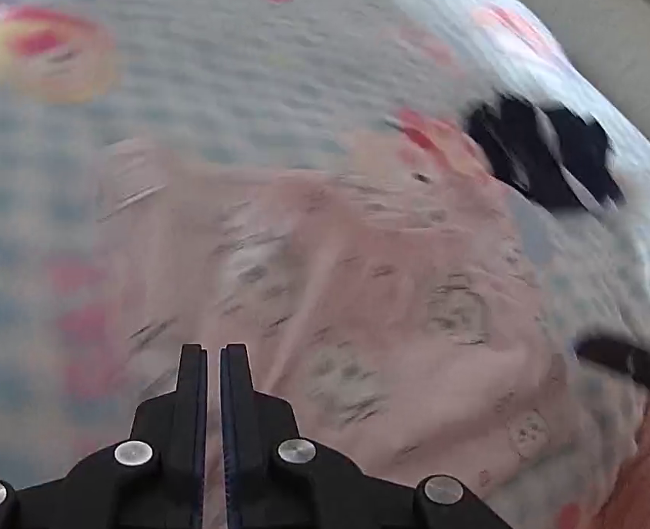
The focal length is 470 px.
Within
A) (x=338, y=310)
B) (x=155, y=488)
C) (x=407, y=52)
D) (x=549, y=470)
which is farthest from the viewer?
(x=407, y=52)

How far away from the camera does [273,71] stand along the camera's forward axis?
36.2 cm

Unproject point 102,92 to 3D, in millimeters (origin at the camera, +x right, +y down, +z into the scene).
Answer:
(-129, -104, 248)

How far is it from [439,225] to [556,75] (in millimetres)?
651

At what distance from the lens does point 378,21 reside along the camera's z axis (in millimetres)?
591

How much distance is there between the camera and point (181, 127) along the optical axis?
26.2 cm

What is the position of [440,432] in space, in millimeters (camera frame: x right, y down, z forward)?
(54, 73, 198)

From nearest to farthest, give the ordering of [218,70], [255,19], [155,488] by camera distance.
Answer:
[155,488], [218,70], [255,19]

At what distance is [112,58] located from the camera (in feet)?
0.897

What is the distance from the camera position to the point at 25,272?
157 millimetres

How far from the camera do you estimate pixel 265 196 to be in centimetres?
22.2

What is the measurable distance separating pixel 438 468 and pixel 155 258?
15.2 centimetres

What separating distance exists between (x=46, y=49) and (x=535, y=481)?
1.320ft

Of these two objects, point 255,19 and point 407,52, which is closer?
point 255,19

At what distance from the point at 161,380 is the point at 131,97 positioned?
7.19 inches

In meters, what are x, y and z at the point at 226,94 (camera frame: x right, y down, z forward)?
(-0.065, -0.117, 0.309)

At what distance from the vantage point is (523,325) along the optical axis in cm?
27.9

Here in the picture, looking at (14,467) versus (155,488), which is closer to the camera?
(155,488)

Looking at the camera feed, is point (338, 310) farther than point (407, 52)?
No

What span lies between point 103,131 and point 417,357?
198mm

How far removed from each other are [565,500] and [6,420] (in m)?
0.300

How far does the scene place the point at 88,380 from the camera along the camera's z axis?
150mm

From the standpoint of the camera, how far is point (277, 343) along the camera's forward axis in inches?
7.25
